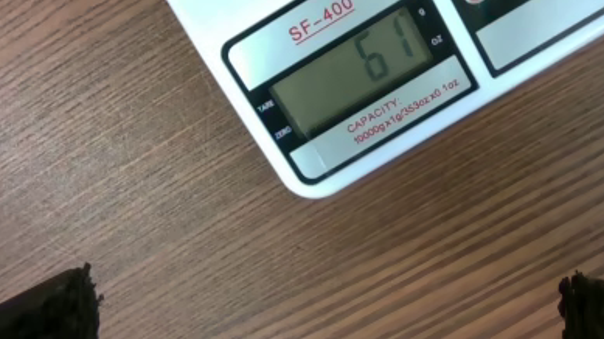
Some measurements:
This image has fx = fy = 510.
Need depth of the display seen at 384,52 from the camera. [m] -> 0.164 m
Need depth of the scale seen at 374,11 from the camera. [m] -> 0.161 m
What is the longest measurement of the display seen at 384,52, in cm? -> 5.0 cm
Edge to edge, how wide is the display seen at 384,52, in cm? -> 1.9 cm
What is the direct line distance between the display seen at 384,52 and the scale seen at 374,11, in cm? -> 1.3 cm
